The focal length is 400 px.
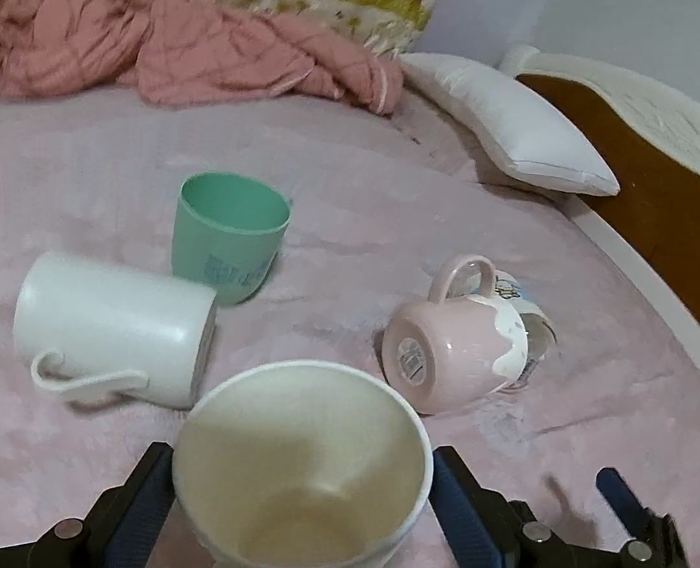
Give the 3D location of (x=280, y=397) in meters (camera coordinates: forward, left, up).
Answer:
(0.135, 0.024, -0.040)

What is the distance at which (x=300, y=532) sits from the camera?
13.1 centimetres

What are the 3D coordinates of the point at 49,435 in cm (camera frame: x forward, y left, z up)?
(17.3, 17.6, -8.4)

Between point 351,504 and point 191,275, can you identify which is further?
point 191,275

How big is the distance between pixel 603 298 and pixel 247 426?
2.420 ft

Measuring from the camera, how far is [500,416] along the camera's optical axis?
0.31 m

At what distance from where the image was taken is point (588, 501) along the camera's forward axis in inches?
10.43

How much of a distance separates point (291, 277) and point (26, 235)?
0.897 feet

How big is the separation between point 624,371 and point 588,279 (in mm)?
272

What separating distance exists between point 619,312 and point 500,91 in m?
0.57

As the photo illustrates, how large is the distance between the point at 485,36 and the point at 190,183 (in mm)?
1423

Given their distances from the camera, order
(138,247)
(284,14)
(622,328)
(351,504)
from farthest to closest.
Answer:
(284,14)
(622,328)
(138,247)
(351,504)

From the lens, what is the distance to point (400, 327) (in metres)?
0.29

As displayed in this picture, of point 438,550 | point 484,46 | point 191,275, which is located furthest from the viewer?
point 484,46

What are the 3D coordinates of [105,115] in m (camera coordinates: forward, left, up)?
(0.586, 0.429, 0.331)

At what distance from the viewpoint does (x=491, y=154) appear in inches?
32.27

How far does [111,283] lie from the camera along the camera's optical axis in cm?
19.0

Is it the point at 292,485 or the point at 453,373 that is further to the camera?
the point at 453,373

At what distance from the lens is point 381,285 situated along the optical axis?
41.6cm

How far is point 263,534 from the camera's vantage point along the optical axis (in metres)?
0.13

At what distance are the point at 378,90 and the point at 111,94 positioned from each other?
2.275 ft

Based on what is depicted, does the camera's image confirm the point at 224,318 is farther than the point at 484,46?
No

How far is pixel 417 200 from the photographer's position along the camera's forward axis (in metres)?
0.66
